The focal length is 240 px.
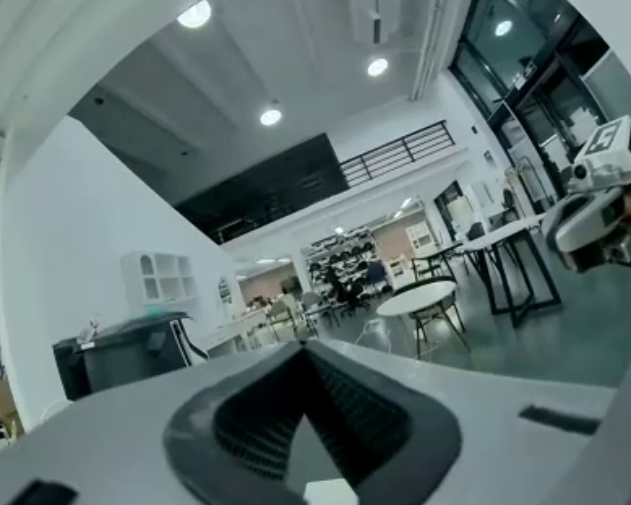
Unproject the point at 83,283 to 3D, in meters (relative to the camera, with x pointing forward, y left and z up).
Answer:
(1.845, 2.263, -0.375)

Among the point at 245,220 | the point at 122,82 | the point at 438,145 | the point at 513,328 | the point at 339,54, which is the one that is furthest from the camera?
the point at 245,220

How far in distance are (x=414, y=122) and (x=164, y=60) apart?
6682 millimetres

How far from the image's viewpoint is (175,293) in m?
2.92

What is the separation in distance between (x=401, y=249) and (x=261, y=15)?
7.62 meters

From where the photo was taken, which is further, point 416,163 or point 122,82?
point 416,163

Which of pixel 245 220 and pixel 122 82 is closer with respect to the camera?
pixel 122 82

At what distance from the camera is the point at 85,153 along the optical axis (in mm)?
2150

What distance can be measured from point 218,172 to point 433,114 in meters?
6.76

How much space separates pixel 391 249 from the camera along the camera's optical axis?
8109 millimetres

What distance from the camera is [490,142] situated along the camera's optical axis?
478.0cm

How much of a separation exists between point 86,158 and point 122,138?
14.418 ft

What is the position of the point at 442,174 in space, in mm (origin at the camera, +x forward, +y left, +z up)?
(6296, -3586, 2111)

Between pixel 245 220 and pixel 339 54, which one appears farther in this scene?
pixel 245 220

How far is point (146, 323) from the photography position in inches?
45.29

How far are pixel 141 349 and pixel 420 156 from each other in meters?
7.15

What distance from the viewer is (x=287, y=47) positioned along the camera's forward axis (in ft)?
15.21

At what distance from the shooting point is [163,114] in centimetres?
513.6

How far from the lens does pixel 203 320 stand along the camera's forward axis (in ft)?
11.39

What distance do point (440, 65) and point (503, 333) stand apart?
6287mm

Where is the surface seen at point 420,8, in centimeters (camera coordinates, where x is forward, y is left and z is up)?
(355.5, -239.3, 508.8)

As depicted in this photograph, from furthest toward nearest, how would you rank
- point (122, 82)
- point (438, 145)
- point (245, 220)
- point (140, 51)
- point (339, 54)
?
point (245, 220) → point (438, 145) → point (339, 54) → point (122, 82) → point (140, 51)

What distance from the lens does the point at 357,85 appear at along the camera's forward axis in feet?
20.38
